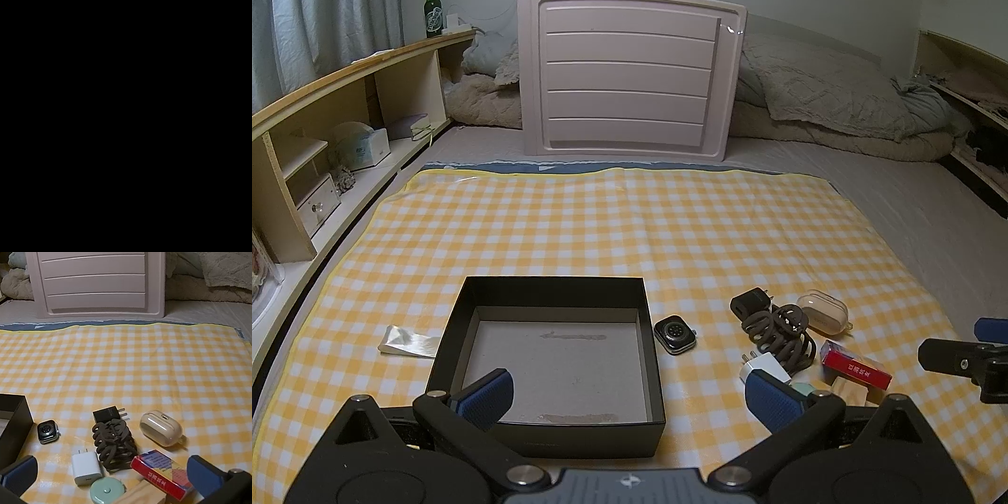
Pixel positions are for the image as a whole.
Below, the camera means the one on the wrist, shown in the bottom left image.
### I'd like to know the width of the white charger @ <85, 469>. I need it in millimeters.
~44 millimetres

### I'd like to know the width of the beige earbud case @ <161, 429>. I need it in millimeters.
~48 millimetres

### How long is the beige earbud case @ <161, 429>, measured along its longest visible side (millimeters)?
~75 millimetres

